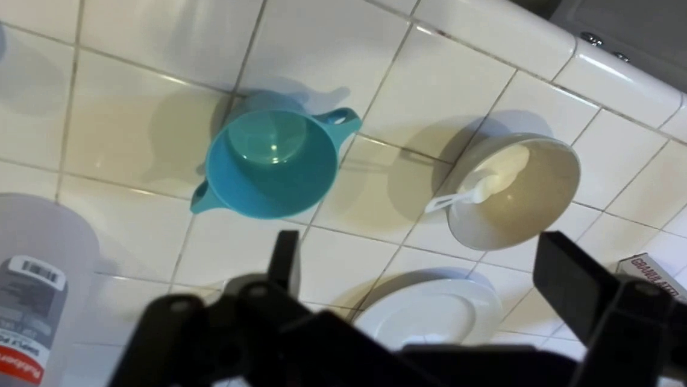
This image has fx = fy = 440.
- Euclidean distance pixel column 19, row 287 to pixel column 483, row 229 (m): 0.386
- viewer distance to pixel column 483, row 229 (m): 0.439
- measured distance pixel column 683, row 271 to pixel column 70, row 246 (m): 0.772
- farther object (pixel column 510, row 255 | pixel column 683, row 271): pixel column 683, row 271
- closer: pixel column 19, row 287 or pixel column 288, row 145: pixel column 19, row 287
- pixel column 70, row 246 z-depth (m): 0.358
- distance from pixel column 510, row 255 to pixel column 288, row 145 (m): 0.323
